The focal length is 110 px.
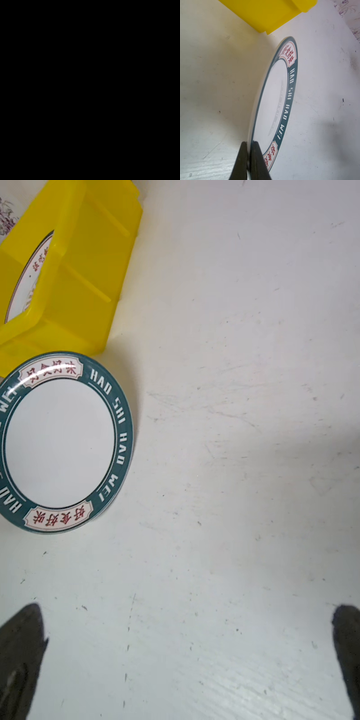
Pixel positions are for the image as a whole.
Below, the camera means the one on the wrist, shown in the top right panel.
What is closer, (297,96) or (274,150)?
(274,150)

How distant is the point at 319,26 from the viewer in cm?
38.3

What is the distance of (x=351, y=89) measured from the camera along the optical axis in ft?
1.77

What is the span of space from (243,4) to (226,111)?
15.2 centimetres

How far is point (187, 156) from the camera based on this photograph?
11.4 cm

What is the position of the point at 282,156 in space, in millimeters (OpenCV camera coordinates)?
(22, 124, 225)

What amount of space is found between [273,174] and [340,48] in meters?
0.50

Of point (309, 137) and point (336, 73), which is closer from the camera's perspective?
point (309, 137)

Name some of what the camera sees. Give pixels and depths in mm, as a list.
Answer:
- yellow plastic bin (264,10): 155 mm

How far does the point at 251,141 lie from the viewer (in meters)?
0.09

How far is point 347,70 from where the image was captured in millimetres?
531

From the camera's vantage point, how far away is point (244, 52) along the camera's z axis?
0.584ft

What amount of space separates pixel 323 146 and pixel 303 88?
16.9cm

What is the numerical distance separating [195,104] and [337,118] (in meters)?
0.44

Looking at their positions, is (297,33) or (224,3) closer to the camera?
(224,3)

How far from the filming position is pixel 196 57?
0.413ft

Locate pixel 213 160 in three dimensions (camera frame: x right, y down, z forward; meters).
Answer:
(-0.077, 0.090, 0.133)

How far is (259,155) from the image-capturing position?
0.07 metres
